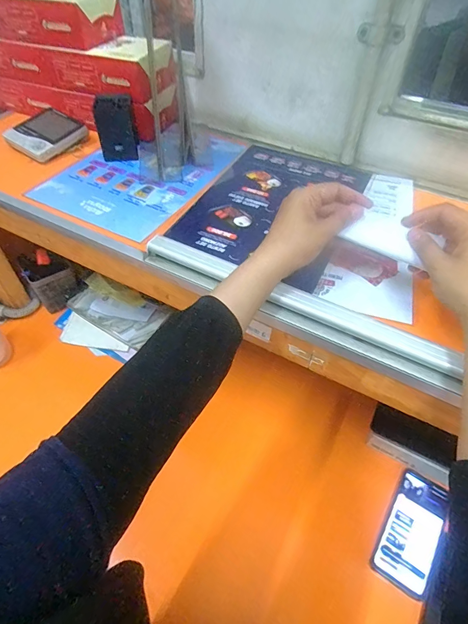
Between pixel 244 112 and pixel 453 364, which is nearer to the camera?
pixel 453 364

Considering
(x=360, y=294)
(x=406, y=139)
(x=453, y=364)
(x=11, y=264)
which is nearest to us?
(x=453, y=364)

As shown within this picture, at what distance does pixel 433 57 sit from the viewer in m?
0.841

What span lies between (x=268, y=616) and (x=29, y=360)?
25.77 inches

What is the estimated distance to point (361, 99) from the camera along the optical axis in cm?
55.1

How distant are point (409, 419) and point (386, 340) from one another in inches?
14.29

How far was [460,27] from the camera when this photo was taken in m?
0.804

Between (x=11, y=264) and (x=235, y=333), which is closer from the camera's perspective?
(x=235, y=333)

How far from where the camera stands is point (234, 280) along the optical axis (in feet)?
1.223

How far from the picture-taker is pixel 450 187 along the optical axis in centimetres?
58.1

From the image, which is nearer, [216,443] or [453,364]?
[453,364]

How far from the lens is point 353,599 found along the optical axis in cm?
54.3

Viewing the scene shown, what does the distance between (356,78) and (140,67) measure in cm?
32.4

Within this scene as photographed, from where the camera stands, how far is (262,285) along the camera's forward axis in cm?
38.0

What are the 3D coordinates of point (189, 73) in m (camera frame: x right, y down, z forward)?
(-0.080, -0.430, 0.678)

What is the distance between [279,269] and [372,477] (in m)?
0.467

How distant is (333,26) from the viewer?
20.61 inches

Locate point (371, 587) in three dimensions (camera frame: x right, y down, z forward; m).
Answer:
(0.200, 0.400, 0.548)

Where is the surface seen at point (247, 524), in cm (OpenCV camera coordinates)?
(2.2, 34.5, 61.1)

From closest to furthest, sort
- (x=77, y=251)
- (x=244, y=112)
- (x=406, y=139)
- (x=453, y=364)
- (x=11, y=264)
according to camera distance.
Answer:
(x=453, y=364)
(x=77, y=251)
(x=406, y=139)
(x=244, y=112)
(x=11, y=264)

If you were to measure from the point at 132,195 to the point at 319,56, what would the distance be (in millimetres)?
344

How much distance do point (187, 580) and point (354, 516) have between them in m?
0.278

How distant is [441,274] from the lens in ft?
1.117
